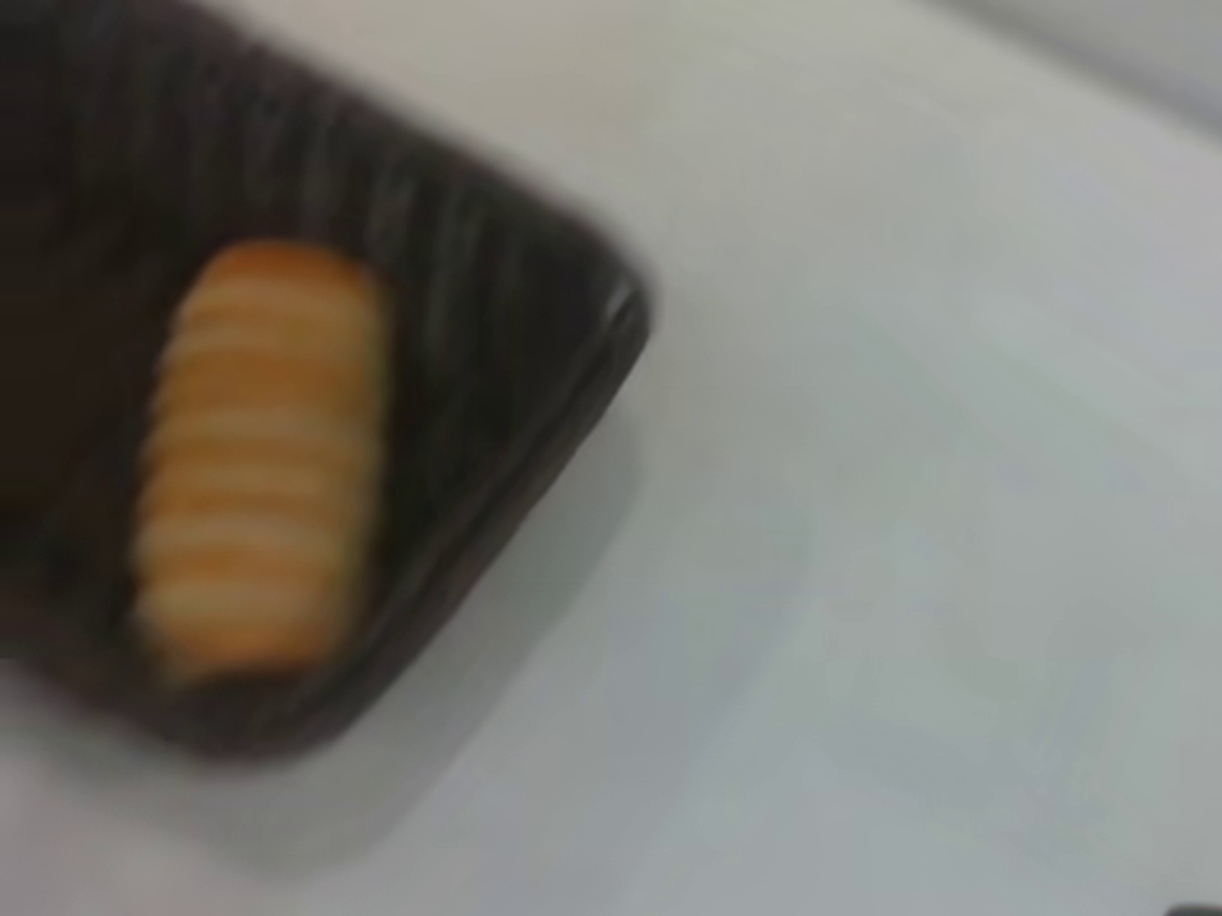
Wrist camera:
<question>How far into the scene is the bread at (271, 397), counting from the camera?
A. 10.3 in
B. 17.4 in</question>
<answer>B</answer>
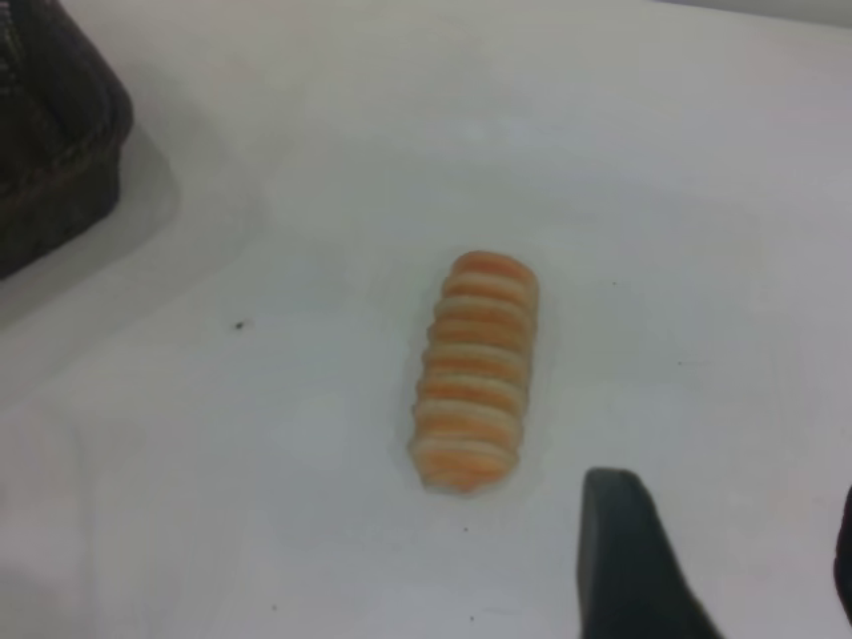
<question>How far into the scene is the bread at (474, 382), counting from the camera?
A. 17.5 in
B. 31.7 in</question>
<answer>A</answer>
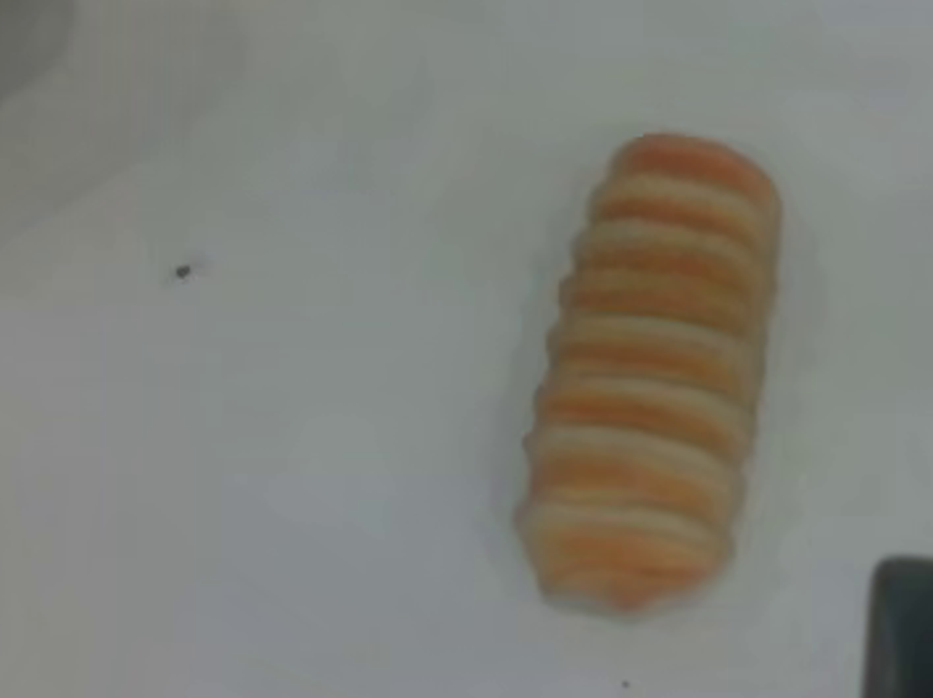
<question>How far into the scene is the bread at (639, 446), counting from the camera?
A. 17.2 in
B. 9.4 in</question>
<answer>A</answer>
